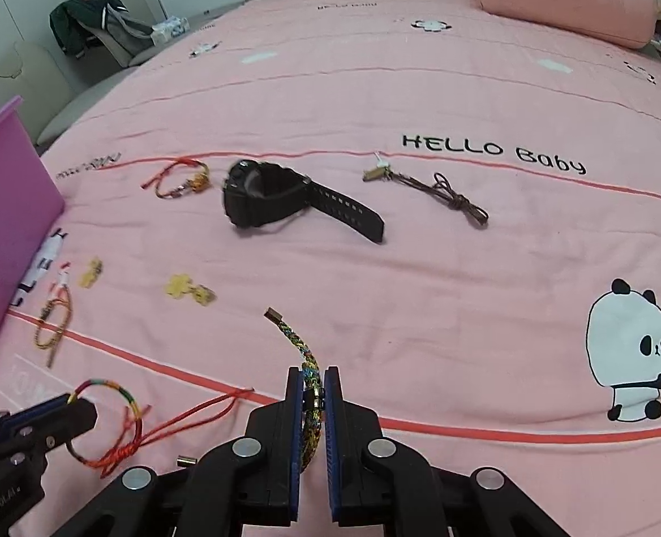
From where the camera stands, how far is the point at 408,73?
1.467ft

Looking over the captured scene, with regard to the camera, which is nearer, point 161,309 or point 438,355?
point 438,355

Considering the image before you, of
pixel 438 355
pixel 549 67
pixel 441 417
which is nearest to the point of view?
pixel 441 417

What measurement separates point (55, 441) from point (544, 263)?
316 millimetres

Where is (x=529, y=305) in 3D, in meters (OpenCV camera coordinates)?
(0.129, 0.021, 0.198)

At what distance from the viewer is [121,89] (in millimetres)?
734

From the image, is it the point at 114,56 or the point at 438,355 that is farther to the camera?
the point at 114,56

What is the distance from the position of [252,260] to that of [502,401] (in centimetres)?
19.3

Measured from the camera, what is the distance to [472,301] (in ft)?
0.672

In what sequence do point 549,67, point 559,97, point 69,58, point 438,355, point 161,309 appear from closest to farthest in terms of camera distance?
point 438,355
point 161,309
point 559,97
point 549,67
point 69,58

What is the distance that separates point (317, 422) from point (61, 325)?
0.279 meters

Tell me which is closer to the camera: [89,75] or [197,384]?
[197,384]

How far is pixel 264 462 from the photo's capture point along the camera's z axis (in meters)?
0.066

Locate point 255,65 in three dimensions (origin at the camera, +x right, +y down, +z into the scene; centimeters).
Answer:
(-13.8, -39.6, 57.9)

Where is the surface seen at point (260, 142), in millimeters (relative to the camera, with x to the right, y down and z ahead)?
(-77, -144, 371)

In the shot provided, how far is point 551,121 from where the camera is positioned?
34.0 cm

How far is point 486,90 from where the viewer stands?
1.300 ft

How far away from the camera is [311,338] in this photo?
0.661 feet

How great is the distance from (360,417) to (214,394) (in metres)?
0.132

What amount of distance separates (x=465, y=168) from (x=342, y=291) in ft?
0.565

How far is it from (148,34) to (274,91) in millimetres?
1303

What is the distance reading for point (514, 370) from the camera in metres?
0.171

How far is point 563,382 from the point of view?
0.161 m
